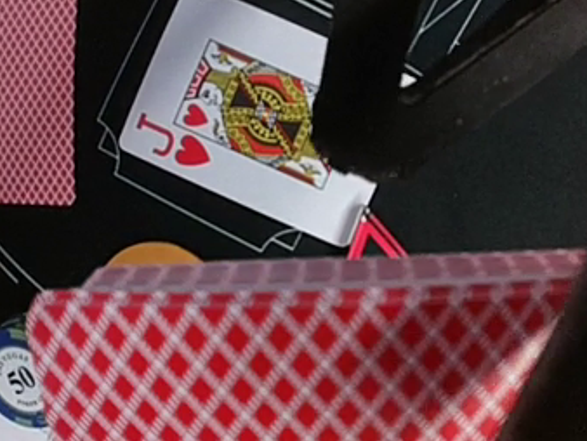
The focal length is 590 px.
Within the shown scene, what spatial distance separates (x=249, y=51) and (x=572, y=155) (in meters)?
0.120

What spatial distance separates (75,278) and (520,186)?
0.165 m

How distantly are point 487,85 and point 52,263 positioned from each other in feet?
0.577

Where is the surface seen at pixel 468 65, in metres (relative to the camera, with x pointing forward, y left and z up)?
(0.083, -0.026, 0.023)

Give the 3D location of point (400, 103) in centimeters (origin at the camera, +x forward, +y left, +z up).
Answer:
(8.5, -1.6, 1.7)

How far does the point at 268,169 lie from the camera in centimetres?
19.9

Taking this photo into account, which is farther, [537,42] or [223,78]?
[223,78]

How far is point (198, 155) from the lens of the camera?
0.652 feet

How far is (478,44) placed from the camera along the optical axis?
8.5 centimetres

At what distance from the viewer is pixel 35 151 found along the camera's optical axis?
20.1cm

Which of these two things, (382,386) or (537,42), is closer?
(382,386)

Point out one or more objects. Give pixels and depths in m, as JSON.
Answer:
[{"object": "jack", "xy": [242, 117], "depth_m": 0.196}]

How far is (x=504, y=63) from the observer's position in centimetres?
8.4

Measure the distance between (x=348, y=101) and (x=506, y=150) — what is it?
0.129 m

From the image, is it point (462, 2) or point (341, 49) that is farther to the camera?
point (462, 2)

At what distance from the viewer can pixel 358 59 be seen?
8.0 centimetres

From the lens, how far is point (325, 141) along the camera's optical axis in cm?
8.6

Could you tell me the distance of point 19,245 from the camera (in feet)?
0.681
